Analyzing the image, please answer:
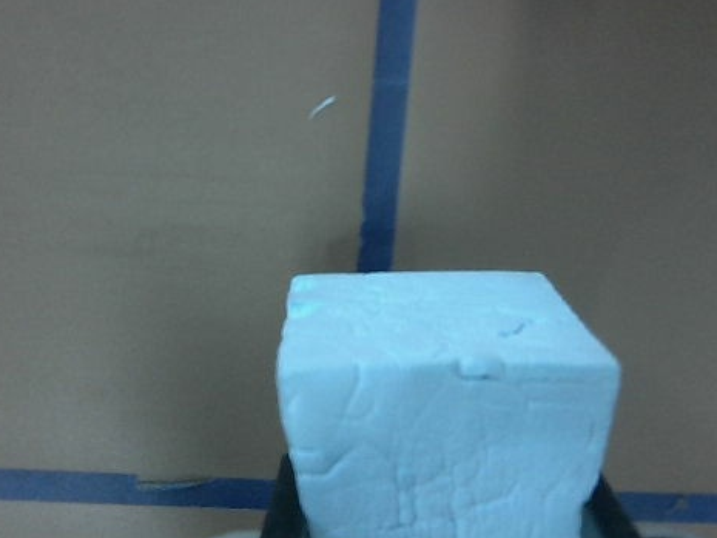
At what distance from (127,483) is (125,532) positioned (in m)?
0.016

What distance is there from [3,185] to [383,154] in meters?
0.103

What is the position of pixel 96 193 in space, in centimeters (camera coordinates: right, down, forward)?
(-7.1, -2.1, 19.6)

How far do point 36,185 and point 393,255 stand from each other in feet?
0.325

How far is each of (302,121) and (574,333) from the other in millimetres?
95

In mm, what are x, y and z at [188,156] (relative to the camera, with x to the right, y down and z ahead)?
(-46, -31, 194)

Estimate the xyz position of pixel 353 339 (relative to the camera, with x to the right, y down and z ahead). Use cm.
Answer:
(-0.1, 1.3, 13.4)

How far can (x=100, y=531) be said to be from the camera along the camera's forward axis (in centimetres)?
22.1

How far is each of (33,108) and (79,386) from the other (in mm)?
79

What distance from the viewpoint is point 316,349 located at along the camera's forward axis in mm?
131

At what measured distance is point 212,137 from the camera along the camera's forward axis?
19.3 centimetres

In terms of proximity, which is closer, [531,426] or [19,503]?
[531,426]

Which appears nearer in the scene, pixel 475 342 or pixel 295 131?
pixel 475 342

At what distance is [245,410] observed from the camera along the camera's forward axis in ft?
0.697

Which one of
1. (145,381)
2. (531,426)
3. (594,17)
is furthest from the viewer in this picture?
(145,381)

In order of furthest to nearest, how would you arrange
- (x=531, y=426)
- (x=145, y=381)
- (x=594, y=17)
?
(x=145, y=381)
(x=594, y=17)
(x=531, y=426)

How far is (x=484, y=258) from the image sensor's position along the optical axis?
20.3 cm

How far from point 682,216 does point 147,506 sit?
17.8 cm

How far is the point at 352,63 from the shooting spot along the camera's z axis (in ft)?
0.619

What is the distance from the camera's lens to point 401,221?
200 millimetres

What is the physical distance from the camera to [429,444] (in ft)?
0.427

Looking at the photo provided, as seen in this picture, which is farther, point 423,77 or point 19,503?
point 19,503

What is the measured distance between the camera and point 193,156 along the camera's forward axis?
19.4 centimetres
